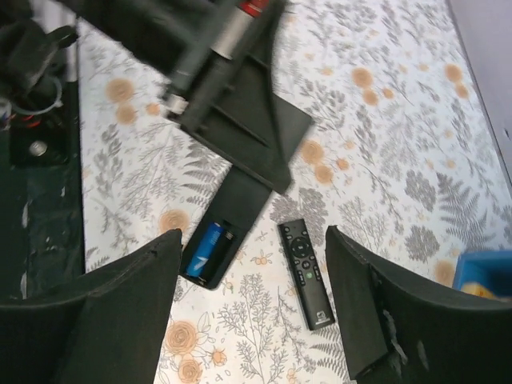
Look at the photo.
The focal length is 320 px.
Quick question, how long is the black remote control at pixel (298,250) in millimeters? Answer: 147 millimetres
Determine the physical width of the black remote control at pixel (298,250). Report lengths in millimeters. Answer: 39 millimetres
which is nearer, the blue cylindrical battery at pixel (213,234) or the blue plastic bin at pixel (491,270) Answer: the blue cylindrical battery
